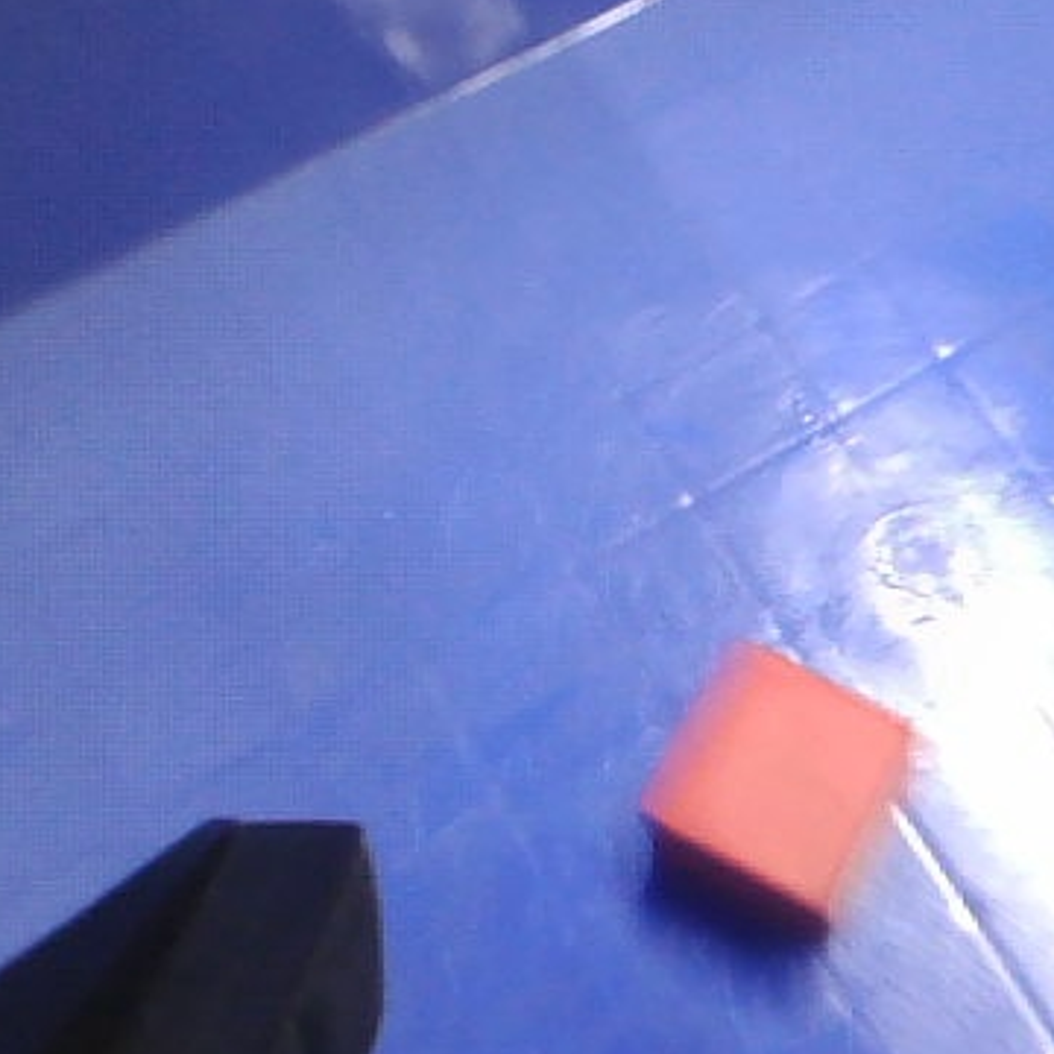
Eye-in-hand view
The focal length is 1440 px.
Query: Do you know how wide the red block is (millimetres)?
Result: approximately 35 mm
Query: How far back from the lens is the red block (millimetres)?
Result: approximately 232 mm
